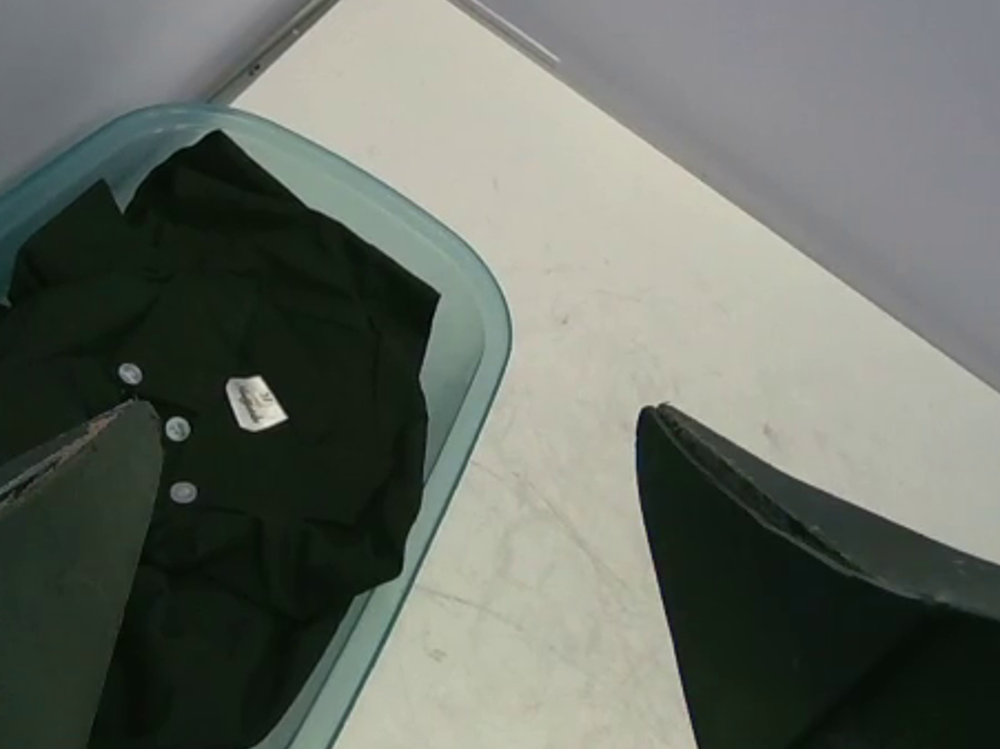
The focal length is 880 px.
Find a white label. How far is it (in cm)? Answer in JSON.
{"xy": [251, 404], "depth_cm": 44.1}
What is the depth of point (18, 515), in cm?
9.9
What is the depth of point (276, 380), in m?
0.459
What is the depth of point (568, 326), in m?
0.645
